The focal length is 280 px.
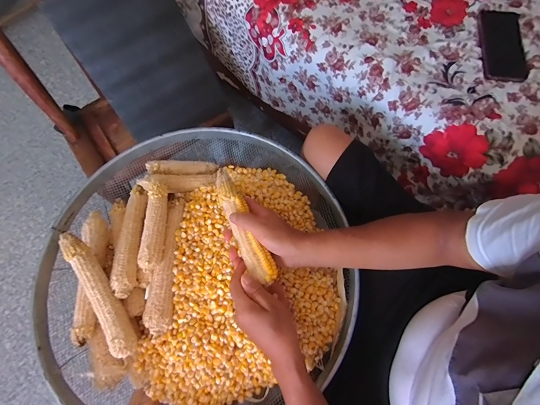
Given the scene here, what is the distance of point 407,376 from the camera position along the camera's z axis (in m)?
0.373

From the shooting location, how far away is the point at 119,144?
711mm

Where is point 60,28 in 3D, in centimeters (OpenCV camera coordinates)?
(-42.4, -35.3, 57.4)

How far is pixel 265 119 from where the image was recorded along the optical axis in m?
1.042

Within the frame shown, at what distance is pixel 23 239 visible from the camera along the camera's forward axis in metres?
0.940

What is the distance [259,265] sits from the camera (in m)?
0.417

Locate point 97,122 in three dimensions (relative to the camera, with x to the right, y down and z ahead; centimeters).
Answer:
(-44.3, -20.4, 72.7)

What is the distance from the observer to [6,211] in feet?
3.166

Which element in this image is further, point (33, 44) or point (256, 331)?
point (33, 44)

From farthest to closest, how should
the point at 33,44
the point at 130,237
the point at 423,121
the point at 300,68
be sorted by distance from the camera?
the point at 33,44
the point at 300,68
the point at 423,121
the point at 130,237

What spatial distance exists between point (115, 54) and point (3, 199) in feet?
2.478

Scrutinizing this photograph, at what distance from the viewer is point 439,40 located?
0.578 m

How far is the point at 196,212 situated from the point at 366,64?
17.03 inches

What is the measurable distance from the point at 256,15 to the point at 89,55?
368 millimetres

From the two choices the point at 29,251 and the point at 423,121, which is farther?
the point at 29,251

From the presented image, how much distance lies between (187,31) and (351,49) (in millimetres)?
368

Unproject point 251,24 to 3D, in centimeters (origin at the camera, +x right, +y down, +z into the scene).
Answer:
(-4.1, -39.8, 63.3)

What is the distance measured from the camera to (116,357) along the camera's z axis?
420 mm

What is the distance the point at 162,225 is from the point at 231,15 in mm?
513

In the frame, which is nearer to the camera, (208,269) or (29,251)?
(208,269)

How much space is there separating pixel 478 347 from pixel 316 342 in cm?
22.8

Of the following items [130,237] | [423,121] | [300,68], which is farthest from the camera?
[300,68]

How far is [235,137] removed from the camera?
547mm
